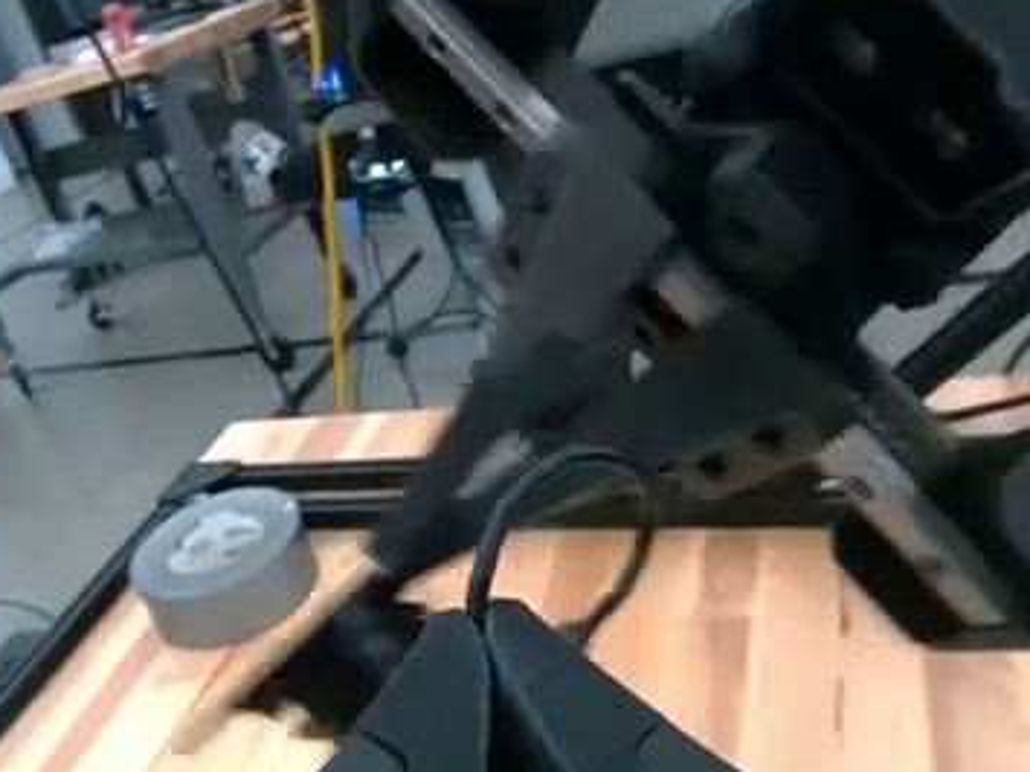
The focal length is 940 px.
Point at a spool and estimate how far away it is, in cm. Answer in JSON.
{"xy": [221, 564], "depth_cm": 68.8}
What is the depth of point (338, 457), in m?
0.86
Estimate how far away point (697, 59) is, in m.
0.16
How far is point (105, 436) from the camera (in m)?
2.94
